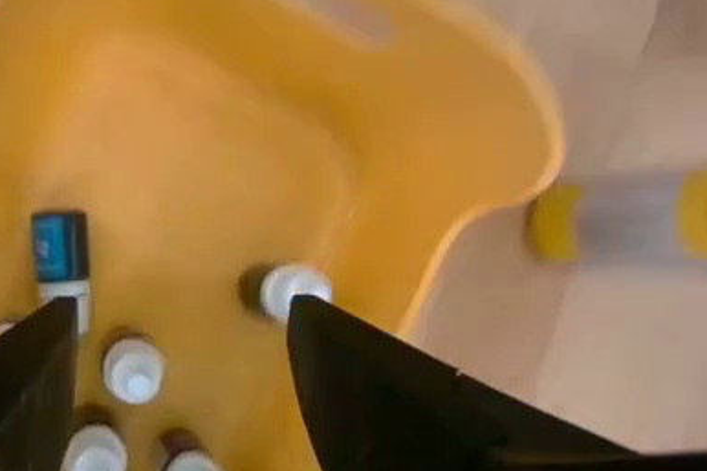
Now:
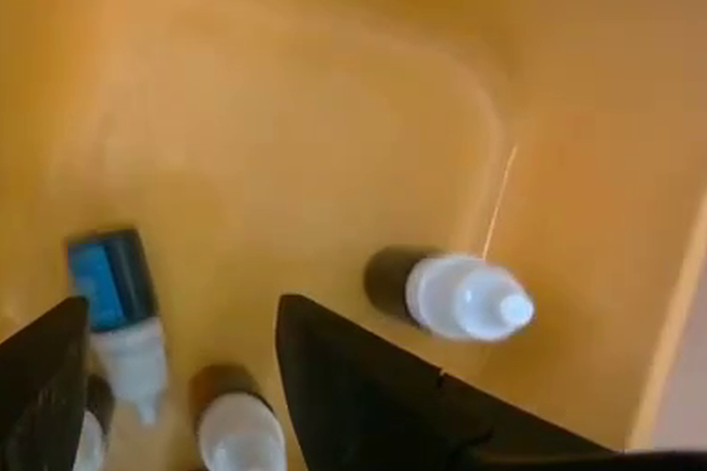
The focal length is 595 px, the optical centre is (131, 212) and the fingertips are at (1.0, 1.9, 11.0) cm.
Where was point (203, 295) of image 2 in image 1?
[124, 273]
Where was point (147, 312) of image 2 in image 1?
[82, 275]
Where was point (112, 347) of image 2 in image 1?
[52, 293]
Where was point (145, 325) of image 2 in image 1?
[79, 283]
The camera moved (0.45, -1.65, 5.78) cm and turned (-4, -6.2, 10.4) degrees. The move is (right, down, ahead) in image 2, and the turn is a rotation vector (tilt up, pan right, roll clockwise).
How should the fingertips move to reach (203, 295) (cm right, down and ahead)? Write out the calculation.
Match in image 1: (124, 273)
Lens distortion: small
Without the rotation = (124, 273) rotated by (4, 6.2, -10.4) degrees = (196, 226)
Parallax in y = 226 - 295 = -69 px
Pixels from centre = 226 - 212 = 14 px
Depth = (focal length * move down - pixels from centre * move ahead) / parallax = (595 * (-1.65) - 14 * 5.78) / (-69) = (-981.75 - 80.92) / (-69) = -1062.67 / (-69) = 15.4 cm
Right of the camera = (x - centre x) * depth / focal length = (203 - 131) * 15.4 / 595 = 1.9 cm
Down from the camera = (y - centre y) * depth / focal length = (295 - 212) * 15.4 / 595 = 2.1 cm
From the fingertips = (right, down, depth) - fingertips = (1.9, 2.1, 15.4) - (1.0, 1.9, 11.0) = (0.9, 0.2, 4.4) cm
If I closed now, would that point be between the fingertips? no
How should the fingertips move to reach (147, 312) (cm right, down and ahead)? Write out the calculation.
Match in image 1: (82, 275)
Lens distortion: small
Without the rotation = (82, 275) rotated by (4, 6.2, -10.4) degrees = (155, 235)
Parallax in y = 235 - 312 = -77 px
Pixels from centre = 235 - 212 = 23 px
Depth = (focal length * move down - pixels from centre * move ahead) / parallax = (595 * (-1.65) - 23 * 5.78) / (-77) = (-981.75 - 132.94) / (-77) = -1114.69 / (-77) = 14.5 cm
Right of the camera = (x - centre x) * depth / focal length = (147 - 131) * 14.5 / 595 = 0.4 cm
Down from the camera = (y - centre y) * depth / focal length = (312 - 212) * 14.5 / 595 = 2.4 cm
From the fingertips = (right, down, depth) - fingertips = (0.4, 2.4, 14.5) - (1.0, 1.9, 11.0) = (-0.6, 0.5, 3.5) cm
If I closed now, would that point be between the fingertips? no
